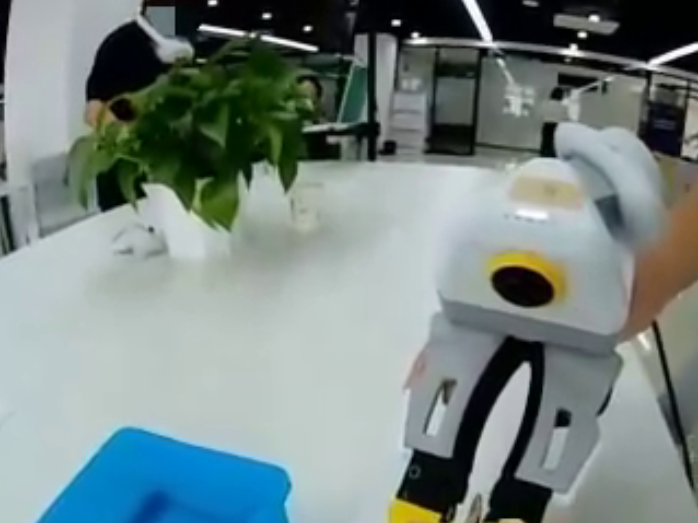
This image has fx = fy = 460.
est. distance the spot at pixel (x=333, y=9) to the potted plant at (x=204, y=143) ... 139 cm.
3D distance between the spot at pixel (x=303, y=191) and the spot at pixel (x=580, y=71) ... 560 cm.
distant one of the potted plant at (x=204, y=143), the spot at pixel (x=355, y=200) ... The spot at pixel (x=355, y=200).
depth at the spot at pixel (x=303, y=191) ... 83 cm.
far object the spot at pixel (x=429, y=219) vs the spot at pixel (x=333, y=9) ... The spot at pixel (x=333, y=9).
